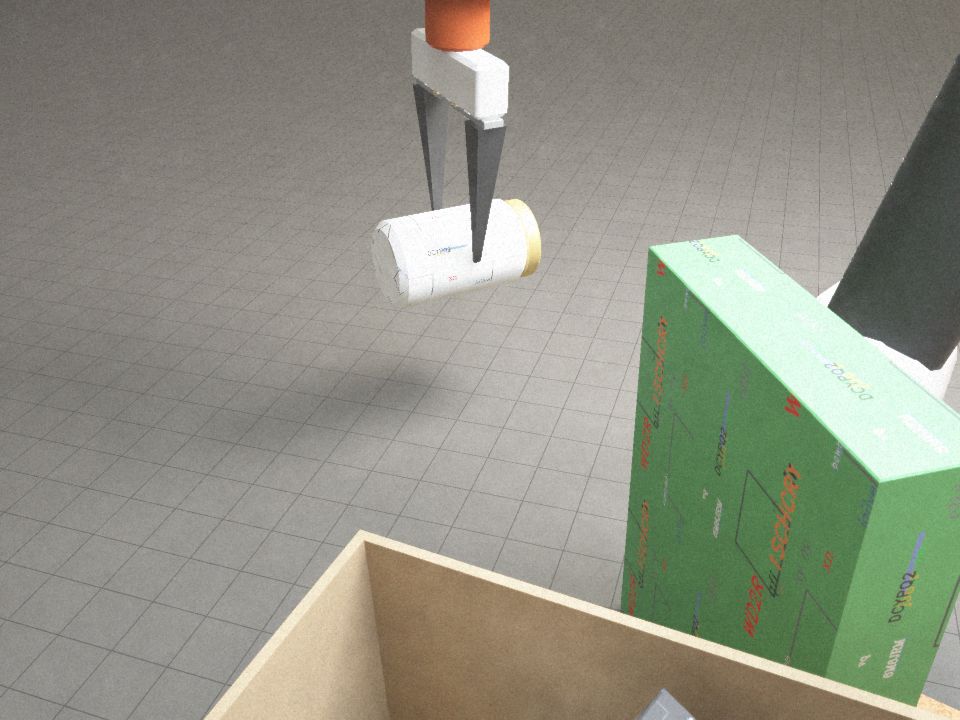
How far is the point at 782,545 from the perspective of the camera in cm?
38.2

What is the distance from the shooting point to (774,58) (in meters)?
2.05

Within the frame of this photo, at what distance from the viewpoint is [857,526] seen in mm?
323

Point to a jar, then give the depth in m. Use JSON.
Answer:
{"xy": [445, 253], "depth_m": 0.712}

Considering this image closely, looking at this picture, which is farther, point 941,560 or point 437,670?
point 437,670

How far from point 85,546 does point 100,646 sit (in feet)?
0.38

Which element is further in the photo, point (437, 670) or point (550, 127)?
point (550, 127)

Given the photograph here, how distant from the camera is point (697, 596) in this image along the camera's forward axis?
0.49m

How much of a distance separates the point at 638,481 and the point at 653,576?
0.06m

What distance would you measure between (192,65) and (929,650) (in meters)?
2.23

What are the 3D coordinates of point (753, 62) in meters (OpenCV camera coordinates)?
(0.649, -0.706, 2.024)

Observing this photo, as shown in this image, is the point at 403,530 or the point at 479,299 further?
the point at 479,299

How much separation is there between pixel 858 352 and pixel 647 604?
26.4cm

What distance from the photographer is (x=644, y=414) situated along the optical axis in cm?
52.7

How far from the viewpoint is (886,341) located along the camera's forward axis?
0.54 meters

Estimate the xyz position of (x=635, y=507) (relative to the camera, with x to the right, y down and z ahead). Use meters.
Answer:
(0.104, 0.098, 0.569)

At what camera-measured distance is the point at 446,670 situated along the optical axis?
16.43 inches

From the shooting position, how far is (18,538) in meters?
0.72
